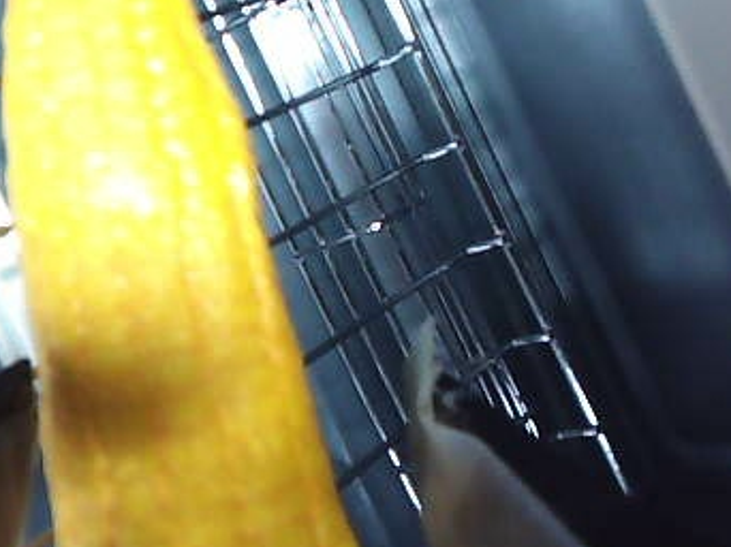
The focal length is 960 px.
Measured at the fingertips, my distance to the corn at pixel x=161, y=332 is 1.6 centimetres.
